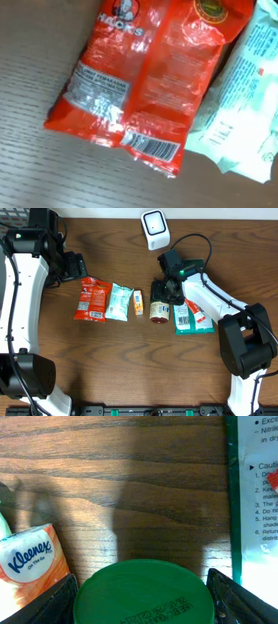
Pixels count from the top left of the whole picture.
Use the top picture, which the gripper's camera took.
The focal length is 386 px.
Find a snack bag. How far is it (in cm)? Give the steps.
Position in the image: (149, 67)
Opposite edges: (95, 22), (215, 69)
Size in the image = √((215 - 95)² + (69 - 22)²) = 129 px
True size ≈ 9.0 cm
Distance from the camera = focal length × true size / size in the image = 386 × 9.0 / 129 = 26.9 cm
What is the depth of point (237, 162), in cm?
30.0
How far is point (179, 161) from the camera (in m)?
0.29
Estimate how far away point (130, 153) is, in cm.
28.9
